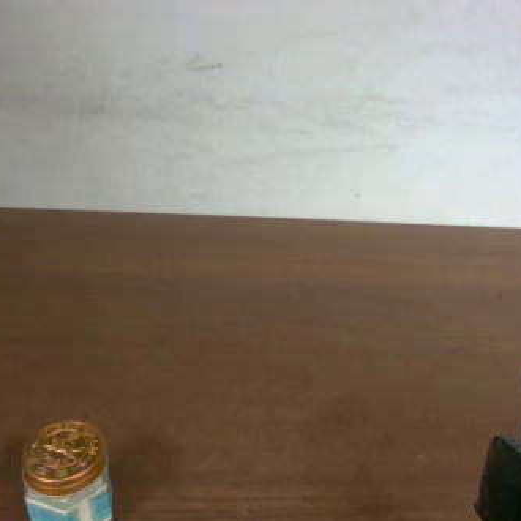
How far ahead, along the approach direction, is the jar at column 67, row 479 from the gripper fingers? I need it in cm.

9.8 centimeters

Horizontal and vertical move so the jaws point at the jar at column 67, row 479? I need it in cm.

left 7.7 centimeters; down 10.7 centimeters

